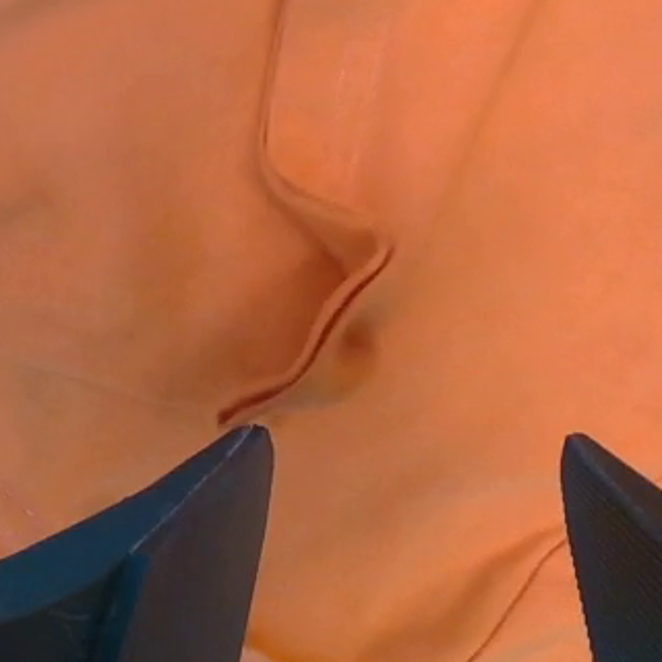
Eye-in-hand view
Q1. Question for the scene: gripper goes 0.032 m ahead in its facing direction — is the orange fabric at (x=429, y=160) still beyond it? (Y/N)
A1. Y

